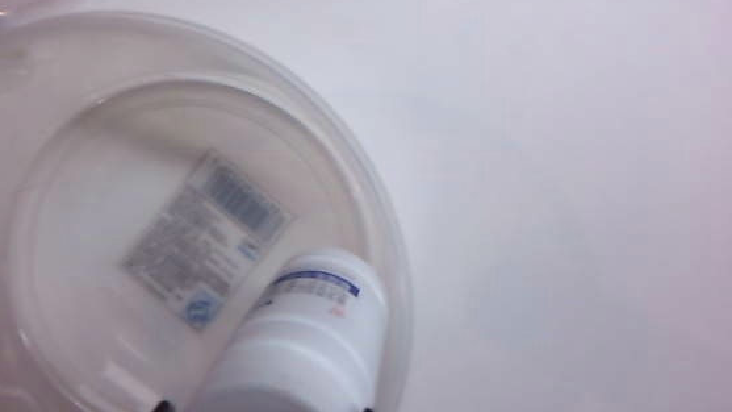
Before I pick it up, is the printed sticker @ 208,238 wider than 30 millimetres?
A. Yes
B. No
A. Yes
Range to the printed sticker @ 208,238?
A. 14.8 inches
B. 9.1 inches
B. 9.1 inches
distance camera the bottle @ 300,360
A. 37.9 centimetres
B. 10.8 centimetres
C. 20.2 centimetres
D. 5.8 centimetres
B. 10.8 centimetres
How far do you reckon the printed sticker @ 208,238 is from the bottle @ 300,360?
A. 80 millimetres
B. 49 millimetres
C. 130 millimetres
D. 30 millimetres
C. 130 millimetres
